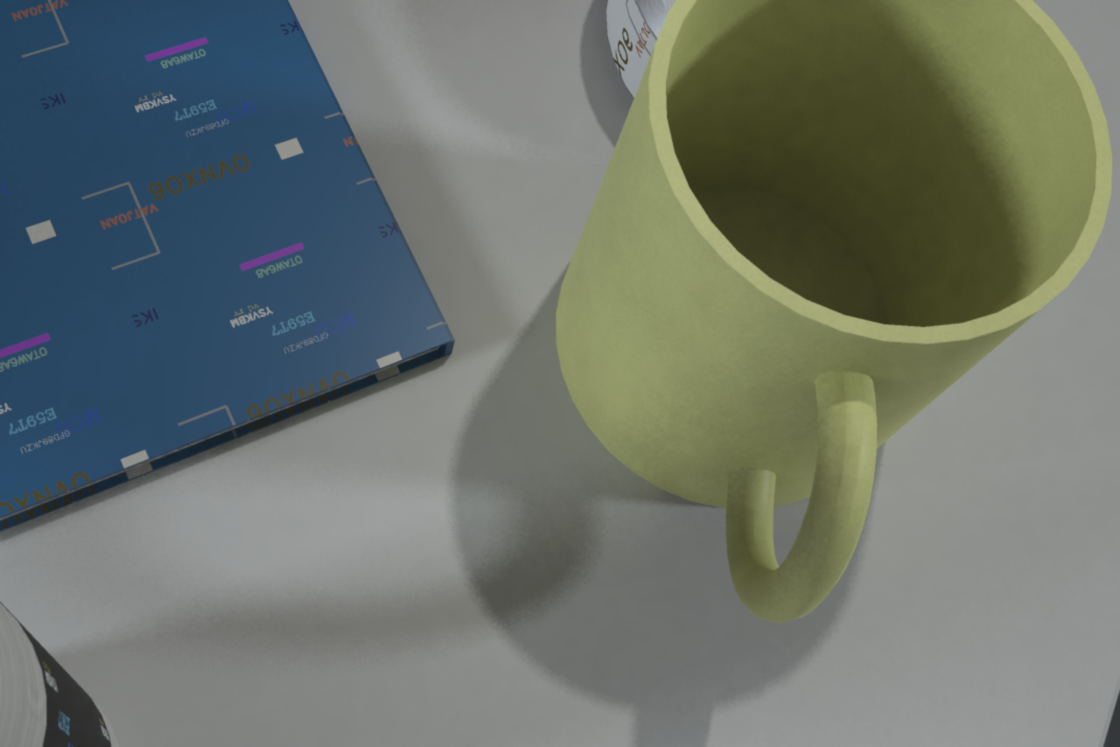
How far is the mug at (843,211) from where the picture was taken? I need it in centimeters. Roughly is fine. Number only.
35
Check if the point at (40,500) is closer to camera than the point at (742,321). Yes or no?
no
Check whether the distance from the camera to the point at (560,477) exceeds 70 centimeters. Yes or no?
no
